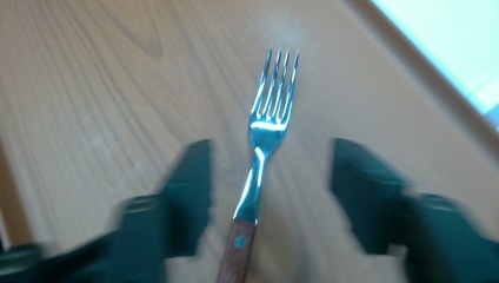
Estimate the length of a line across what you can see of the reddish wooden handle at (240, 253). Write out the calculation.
True size ~ 1.4 cm
Edge pixels: (224, 249), (249, 256)
Apparent size = sqrt((249 - 224)**2 + (256 - 249)**2) = 26 px
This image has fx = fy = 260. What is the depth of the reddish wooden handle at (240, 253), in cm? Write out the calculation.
Distance = focal length * true size / apparent size = 260 * 1.4 / 26 = 14.0 cm
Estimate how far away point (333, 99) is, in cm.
17.2
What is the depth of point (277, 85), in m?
0.175
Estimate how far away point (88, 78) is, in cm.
17.5
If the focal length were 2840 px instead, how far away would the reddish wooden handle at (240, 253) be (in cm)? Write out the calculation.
Distance = focal length * true size / apparent size = 2840 * 1.4 / 26 = 152.9 cm
